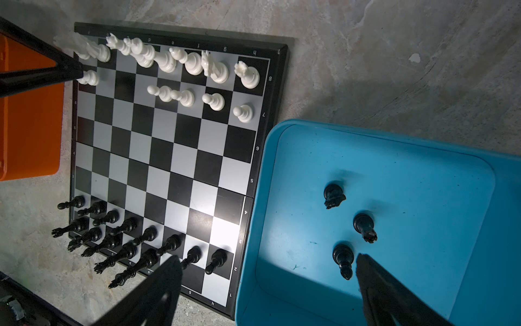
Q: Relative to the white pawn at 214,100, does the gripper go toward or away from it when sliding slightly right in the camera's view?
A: away from
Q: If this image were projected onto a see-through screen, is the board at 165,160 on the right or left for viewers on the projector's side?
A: left
